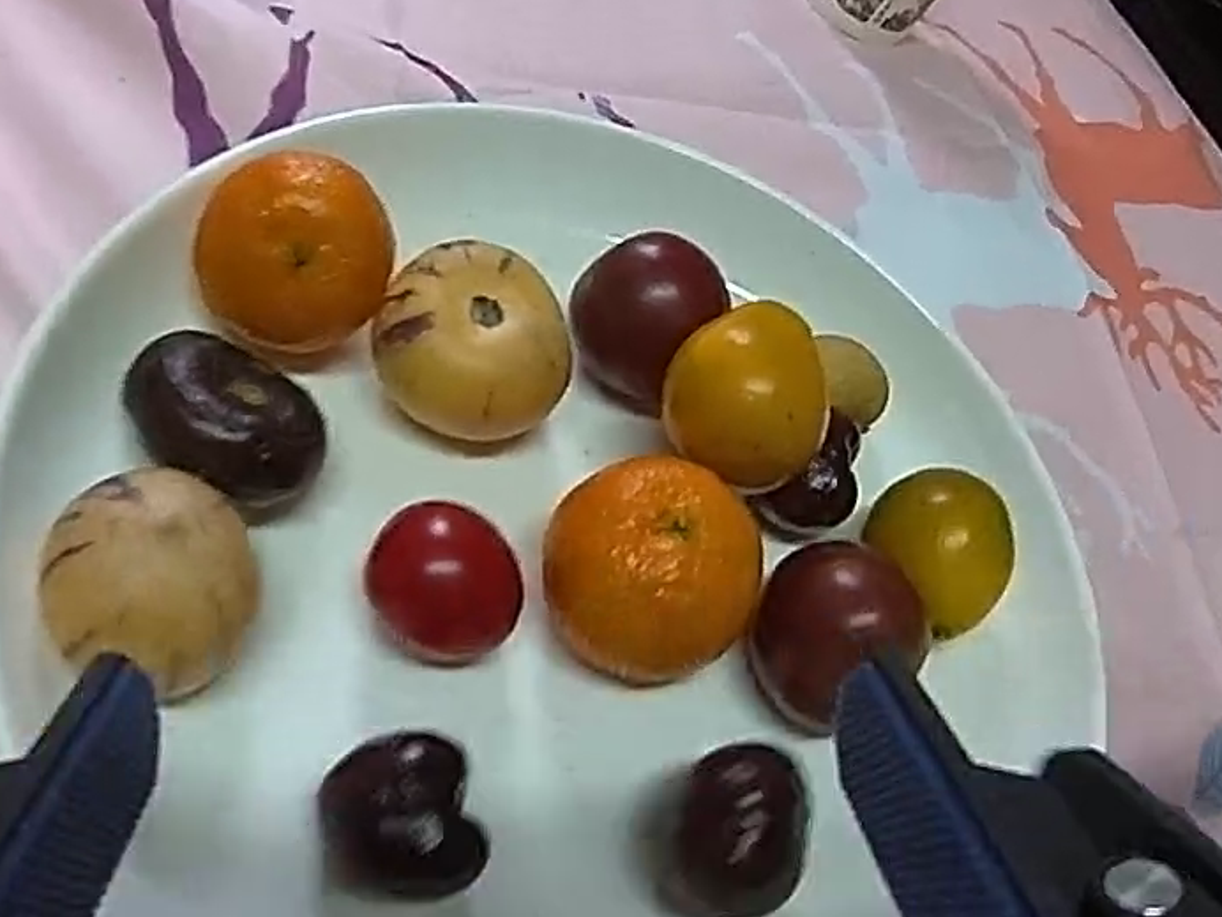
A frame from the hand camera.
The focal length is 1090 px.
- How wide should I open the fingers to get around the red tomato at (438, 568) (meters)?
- About 0.033 m.
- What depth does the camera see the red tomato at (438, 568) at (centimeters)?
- About 20.6 cm.
